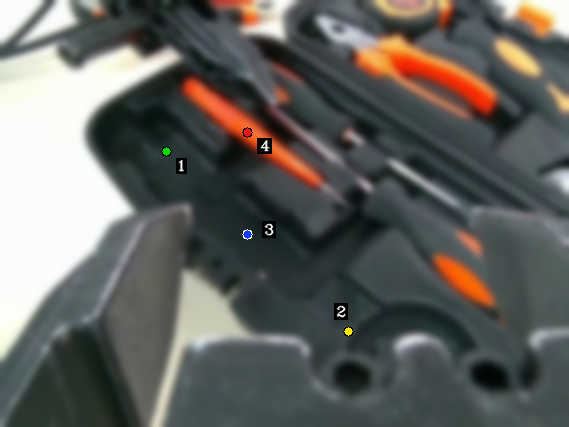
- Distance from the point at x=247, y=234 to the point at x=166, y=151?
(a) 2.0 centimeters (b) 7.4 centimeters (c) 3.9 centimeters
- (b)
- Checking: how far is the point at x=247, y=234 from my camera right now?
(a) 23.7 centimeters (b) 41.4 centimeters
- (a)
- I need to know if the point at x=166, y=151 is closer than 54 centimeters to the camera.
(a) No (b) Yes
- (b)
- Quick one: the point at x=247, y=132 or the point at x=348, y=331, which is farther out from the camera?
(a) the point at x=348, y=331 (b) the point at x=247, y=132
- (b)
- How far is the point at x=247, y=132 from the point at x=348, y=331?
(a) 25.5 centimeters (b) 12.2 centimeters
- (b)
